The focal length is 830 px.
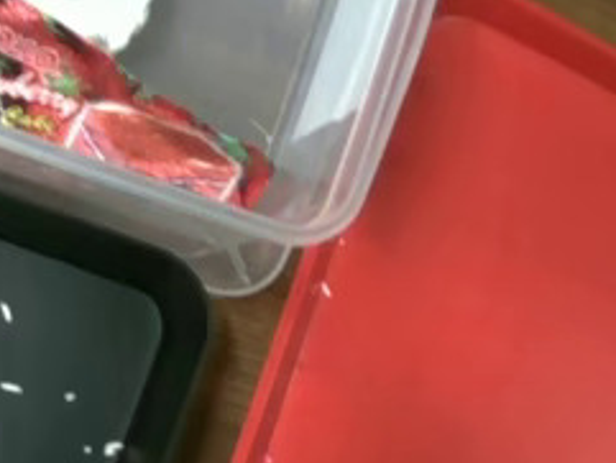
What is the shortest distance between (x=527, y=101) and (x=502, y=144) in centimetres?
2.7

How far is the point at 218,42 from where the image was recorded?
1.113ft

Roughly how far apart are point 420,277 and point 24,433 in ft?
0.535

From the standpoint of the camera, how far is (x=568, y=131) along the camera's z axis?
1.262 feet

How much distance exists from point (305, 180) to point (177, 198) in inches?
2.20

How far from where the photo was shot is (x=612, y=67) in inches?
15.20

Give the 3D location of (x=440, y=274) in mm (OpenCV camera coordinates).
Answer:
(58, 19, 354)

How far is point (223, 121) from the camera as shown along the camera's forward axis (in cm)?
33.4

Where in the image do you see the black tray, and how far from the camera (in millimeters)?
(29,361), 301 millimeters

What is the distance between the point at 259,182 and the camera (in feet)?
1.025

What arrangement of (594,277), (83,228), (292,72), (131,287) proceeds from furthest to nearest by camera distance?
(594,277) > (292,72) > (131,287) > (83,228)

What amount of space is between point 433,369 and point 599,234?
0.108 m

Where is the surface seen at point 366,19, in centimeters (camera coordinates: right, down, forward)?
(2.1, -7.2, 28.1)

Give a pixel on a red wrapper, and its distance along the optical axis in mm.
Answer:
[47, 90], 299 mm

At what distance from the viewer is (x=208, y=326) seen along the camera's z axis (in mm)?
296

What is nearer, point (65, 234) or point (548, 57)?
point (65, 234)

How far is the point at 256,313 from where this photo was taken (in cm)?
32.9

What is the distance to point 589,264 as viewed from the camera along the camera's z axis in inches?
14.85

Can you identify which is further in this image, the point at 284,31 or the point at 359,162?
the point at 284,31
